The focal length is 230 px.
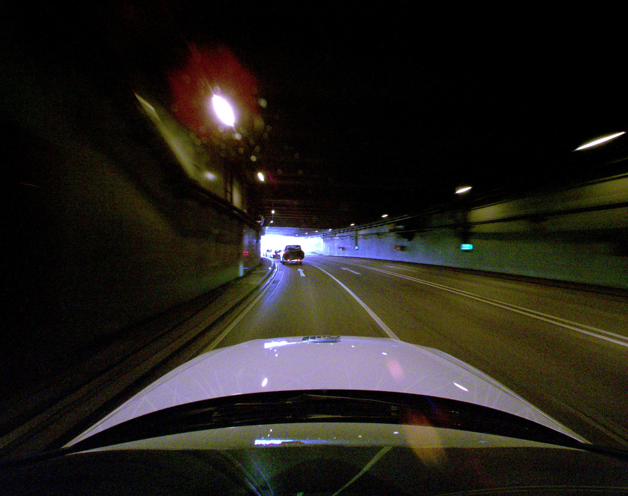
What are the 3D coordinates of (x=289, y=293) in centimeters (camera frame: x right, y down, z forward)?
(-99, 156, 797)

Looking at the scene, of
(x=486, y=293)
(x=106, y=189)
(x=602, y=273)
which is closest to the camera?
(x=106, y=189)

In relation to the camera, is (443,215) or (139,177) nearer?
(139,177)

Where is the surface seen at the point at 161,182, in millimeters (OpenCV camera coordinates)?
(-3563, -1449, 5338)

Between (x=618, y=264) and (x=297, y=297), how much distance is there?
10280 mm

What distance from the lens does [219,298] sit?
277 inches

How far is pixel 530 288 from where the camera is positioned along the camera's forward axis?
7.82 metres

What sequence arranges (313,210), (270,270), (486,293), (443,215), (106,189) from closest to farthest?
(106,189) → (486,293) → (270,270) → (443,215) → (313,210)

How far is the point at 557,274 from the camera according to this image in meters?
9.35

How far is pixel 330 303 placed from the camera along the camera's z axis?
6.60 m

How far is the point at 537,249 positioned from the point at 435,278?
14.4 ft

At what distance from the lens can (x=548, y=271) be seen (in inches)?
383

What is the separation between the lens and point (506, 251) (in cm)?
1176

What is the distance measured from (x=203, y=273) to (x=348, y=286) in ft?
17.1

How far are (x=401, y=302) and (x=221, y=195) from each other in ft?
24.4

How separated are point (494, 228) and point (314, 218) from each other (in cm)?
1966

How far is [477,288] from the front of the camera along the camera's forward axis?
26.6 ft

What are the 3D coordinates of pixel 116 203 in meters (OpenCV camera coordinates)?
(-3.50, -0.74, 4.07)

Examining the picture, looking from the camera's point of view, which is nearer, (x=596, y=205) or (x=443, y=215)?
(x=596, y=205)

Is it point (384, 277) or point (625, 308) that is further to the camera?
point (384, 277)

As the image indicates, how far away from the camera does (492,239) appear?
12569 millimetres

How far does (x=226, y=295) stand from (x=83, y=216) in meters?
4.39

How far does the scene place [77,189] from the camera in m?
3.38
